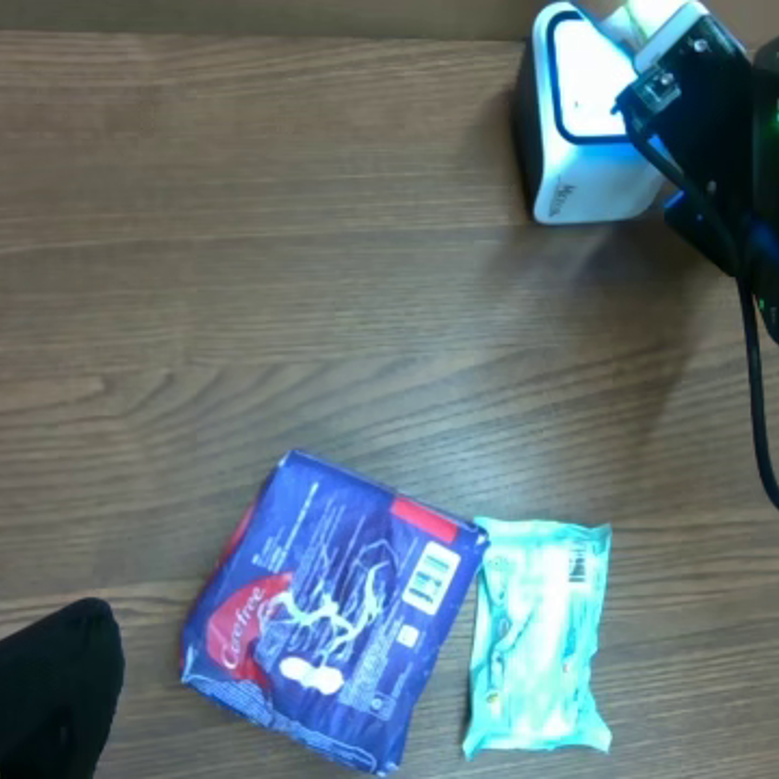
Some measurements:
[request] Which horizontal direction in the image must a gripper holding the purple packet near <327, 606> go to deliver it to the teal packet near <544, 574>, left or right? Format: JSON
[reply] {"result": "right"}
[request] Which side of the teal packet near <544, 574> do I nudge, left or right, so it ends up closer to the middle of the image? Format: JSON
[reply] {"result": "right"}
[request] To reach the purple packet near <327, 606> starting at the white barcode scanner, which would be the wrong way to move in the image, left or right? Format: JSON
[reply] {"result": "right"}
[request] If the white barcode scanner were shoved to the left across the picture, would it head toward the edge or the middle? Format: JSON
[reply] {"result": "the middle"}
